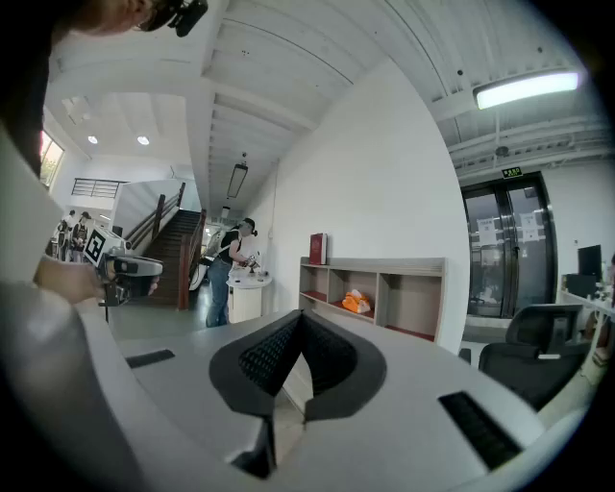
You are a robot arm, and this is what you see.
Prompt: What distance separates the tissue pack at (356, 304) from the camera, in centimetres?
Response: The camera is 65.1cm from the tissue pack at (356, 304).

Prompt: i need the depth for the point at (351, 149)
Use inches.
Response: It's 36.3in away.

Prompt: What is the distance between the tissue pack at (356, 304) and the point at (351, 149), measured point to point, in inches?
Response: It's about 40.0in.

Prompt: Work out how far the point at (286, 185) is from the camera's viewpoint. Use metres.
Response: That's 1.810m.

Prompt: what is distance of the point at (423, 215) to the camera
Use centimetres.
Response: 53.1cm from the camera.

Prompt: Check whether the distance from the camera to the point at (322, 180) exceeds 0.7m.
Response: Yes.

